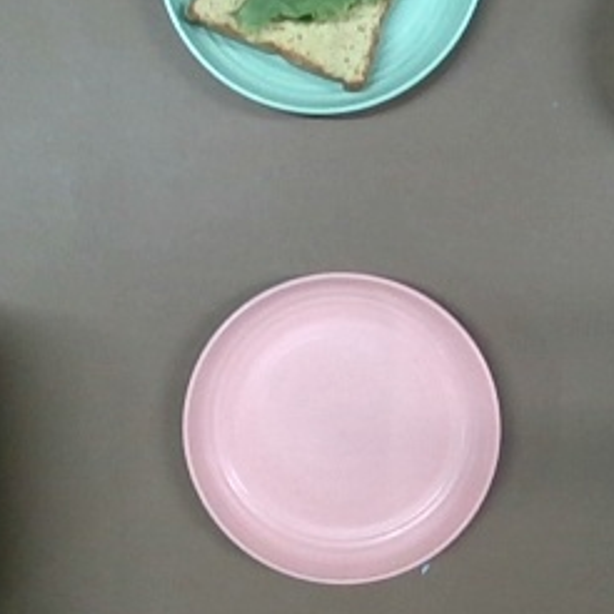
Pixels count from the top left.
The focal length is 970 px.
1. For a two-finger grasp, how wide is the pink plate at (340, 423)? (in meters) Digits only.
0.200
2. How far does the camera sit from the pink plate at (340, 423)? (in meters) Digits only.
0.626
